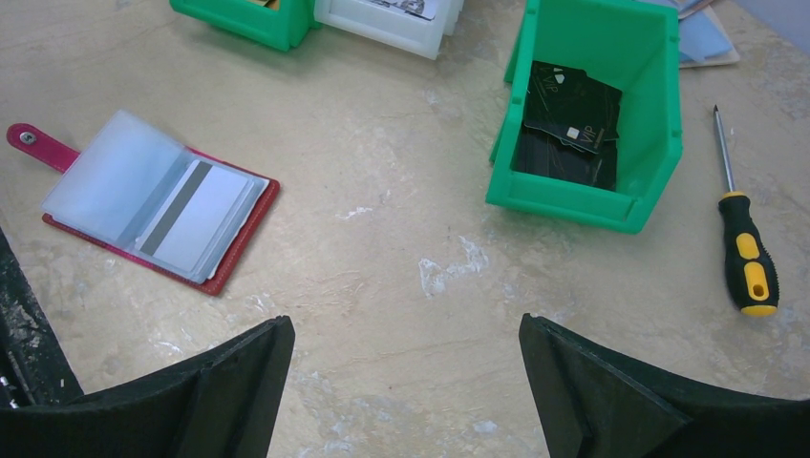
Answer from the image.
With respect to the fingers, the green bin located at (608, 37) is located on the right.
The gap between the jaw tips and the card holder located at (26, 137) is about 36.4 centimeters.
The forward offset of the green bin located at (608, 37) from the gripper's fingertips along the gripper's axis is 28.2 centimeters.
